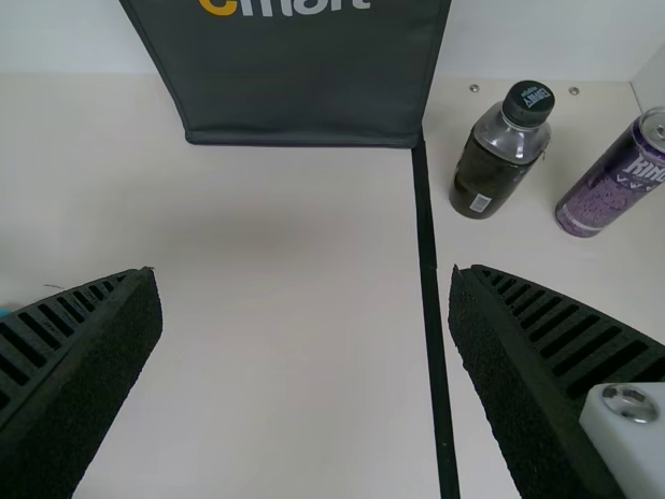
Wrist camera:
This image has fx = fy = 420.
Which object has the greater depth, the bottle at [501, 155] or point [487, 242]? point [487, 242]
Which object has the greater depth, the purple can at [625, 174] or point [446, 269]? point [446, 269]
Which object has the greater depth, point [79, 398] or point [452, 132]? point [452, 132]
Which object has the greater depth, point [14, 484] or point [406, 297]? point [406, 297]
